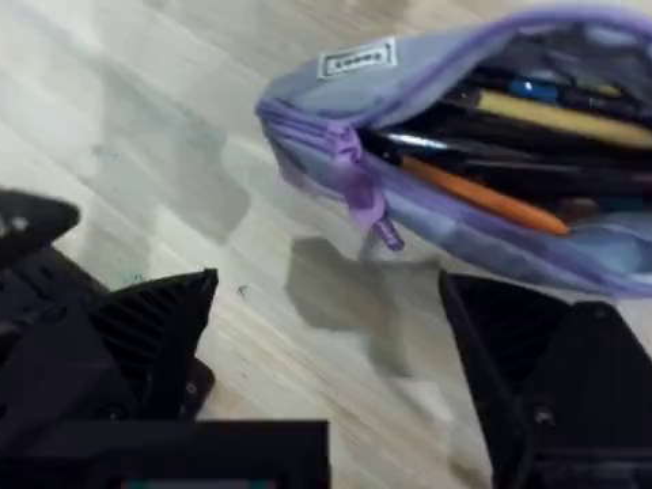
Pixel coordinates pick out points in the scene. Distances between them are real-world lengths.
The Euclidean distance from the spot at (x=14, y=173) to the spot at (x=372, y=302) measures 0.30 metres.
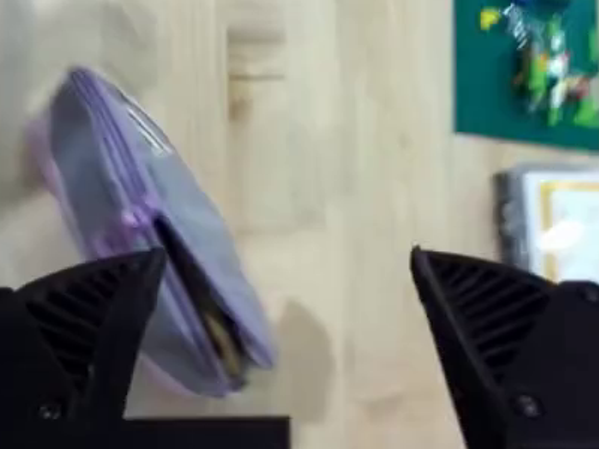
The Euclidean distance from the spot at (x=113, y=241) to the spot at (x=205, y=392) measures 0.11 metres.
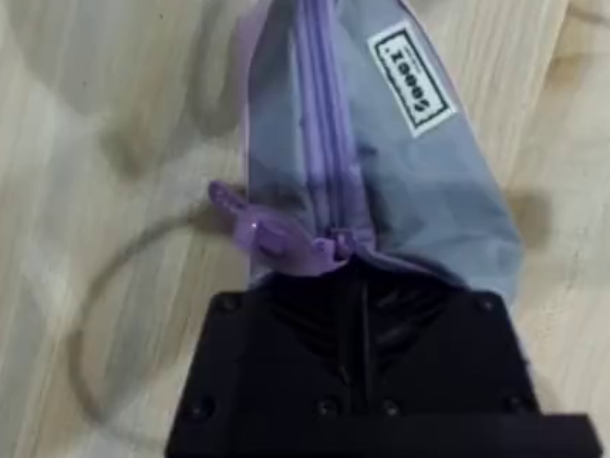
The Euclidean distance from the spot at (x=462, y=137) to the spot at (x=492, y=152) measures 0.06 metres.
